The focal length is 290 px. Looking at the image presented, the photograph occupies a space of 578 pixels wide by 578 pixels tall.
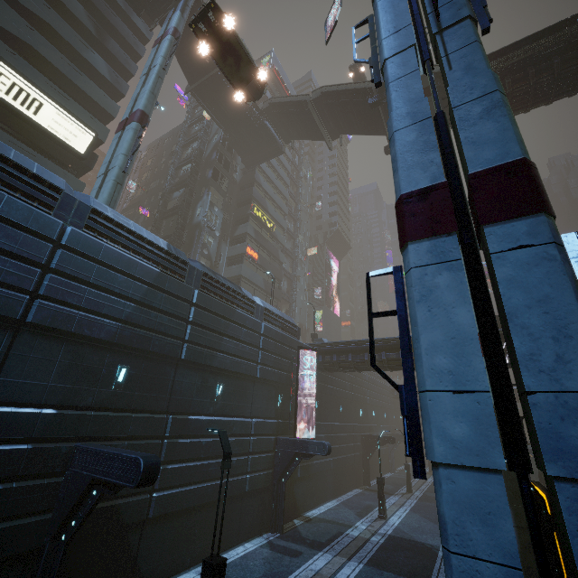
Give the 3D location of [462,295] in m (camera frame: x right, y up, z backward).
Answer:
(2.66, -0.10, -4.41)

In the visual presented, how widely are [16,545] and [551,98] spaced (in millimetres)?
35476

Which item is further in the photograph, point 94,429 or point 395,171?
point 94,429

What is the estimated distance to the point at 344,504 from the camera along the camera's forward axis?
23391 millimetres

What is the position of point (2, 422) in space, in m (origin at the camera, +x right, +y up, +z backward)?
(-7.93, -3.68, -7.99)

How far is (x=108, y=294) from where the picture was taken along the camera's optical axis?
1111cm

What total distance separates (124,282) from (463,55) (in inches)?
498

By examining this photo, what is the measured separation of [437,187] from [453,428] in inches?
158

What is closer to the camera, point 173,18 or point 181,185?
point 173,18

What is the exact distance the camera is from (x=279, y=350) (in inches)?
817

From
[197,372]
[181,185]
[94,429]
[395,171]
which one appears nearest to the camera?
[395,171]

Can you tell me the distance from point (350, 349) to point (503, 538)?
20.6 m

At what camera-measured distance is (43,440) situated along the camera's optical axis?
8859 mm

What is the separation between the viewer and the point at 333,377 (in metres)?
29.0

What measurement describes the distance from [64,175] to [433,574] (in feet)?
106

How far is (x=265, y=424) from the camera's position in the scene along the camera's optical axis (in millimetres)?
17969

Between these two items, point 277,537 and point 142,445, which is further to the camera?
point 277,537

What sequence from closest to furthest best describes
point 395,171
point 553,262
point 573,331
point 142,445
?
point 573,331
point 553,262
point 395,171
point 142,445

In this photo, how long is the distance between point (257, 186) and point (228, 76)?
26354 mm

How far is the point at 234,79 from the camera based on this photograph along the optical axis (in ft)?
49.4

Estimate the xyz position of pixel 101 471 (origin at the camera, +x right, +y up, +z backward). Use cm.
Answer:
(-534, -522, -824)

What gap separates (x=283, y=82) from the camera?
171ft

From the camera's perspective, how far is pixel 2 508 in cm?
773
